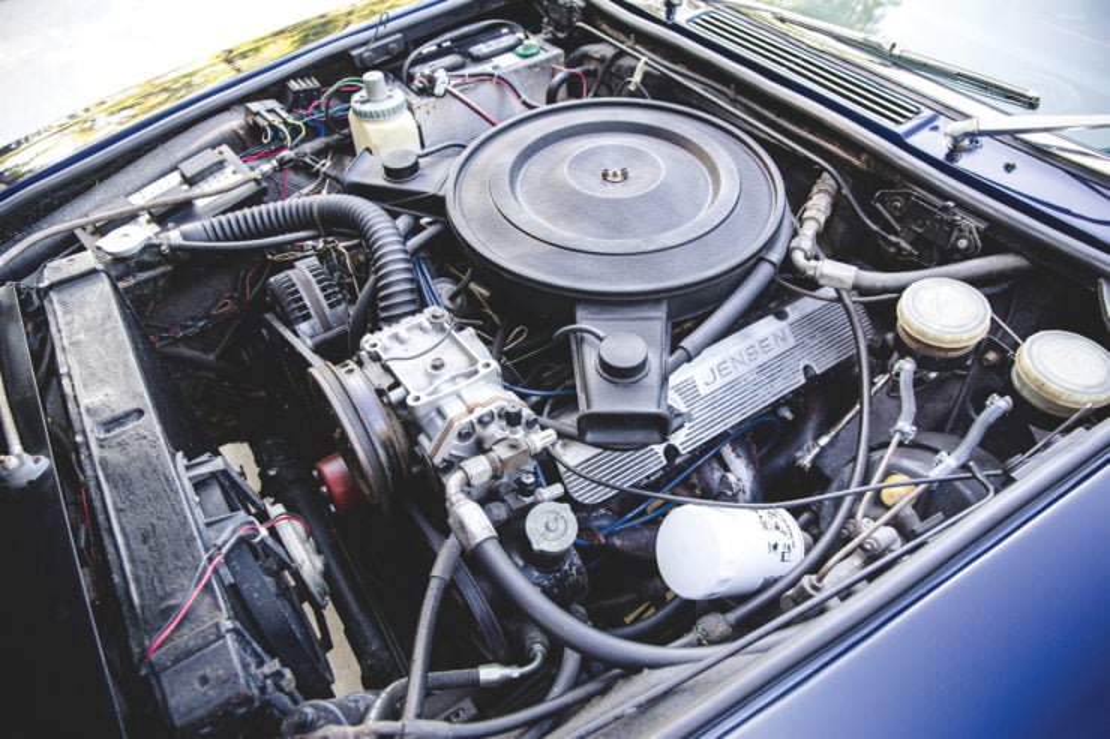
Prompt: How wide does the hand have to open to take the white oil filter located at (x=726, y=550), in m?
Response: 0.089 metres

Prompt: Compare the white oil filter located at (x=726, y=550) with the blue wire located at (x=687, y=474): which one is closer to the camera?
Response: the white oil filter

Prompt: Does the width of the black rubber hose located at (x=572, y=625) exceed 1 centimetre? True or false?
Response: true

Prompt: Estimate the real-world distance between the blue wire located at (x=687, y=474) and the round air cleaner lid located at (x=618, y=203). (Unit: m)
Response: 0.336 metres

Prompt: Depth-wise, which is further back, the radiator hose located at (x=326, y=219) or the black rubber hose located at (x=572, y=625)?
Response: the radiator hose

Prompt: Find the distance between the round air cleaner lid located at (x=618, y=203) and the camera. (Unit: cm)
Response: 107.3 centimetres

